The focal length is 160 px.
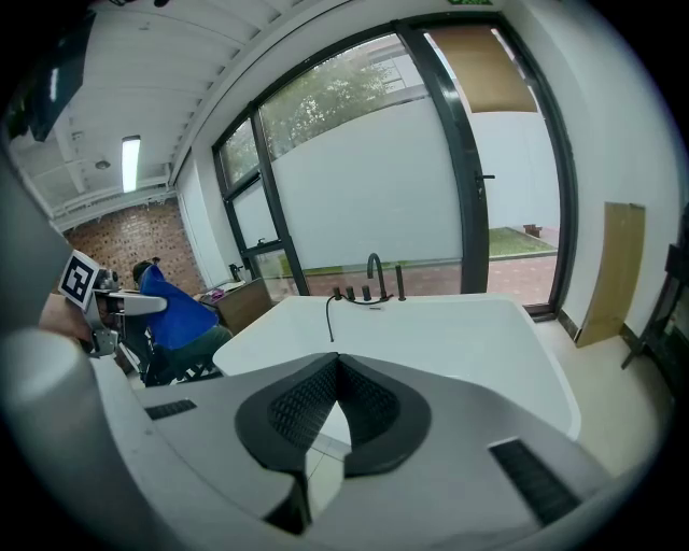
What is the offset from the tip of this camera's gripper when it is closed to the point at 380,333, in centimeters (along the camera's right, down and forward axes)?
(23.6, 29.4, 81.0)

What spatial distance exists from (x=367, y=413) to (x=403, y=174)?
1.31 meters

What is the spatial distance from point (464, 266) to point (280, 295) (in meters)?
2.26

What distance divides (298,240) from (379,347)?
1.27m

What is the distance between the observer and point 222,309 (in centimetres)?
108.8

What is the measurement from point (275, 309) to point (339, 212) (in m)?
0.94

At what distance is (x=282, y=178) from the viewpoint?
1.44 meters

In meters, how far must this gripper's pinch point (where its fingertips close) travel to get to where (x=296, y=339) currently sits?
1.20

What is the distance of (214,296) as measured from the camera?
1.07 metres

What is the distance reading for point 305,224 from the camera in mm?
1533

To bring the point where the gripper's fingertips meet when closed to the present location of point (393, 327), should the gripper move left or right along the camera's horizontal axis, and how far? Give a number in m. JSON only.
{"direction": "right", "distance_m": 0.299}

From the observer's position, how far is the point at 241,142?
1.44 meters

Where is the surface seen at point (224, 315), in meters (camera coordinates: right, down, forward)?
(-0.924, 0.325, 1.097)

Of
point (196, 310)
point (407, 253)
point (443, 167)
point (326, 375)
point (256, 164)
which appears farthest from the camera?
point (256, 164)

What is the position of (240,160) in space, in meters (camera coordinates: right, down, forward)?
(-1.244, -1.400, 1.560)

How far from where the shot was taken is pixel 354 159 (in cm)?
110.7

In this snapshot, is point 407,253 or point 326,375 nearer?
point 326,375

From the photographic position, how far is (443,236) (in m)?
1.07

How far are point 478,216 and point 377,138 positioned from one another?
0.91 m

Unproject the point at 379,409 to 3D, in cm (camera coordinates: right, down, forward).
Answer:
(1.9, 6.7, 6.6)

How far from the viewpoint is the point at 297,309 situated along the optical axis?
118.2 centimetres

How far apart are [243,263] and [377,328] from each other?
6.884ft

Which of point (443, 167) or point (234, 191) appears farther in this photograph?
point (234, 191)

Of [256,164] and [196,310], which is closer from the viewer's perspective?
[196,310]

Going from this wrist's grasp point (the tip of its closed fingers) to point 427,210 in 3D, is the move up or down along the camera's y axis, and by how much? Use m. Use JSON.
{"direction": "up", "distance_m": 0.518}

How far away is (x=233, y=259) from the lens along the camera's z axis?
201.5 centimetres

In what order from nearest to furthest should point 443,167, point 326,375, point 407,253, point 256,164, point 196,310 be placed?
point 326,375 → point 196,310 → point 443,167 → point 407,253 → point 256,164
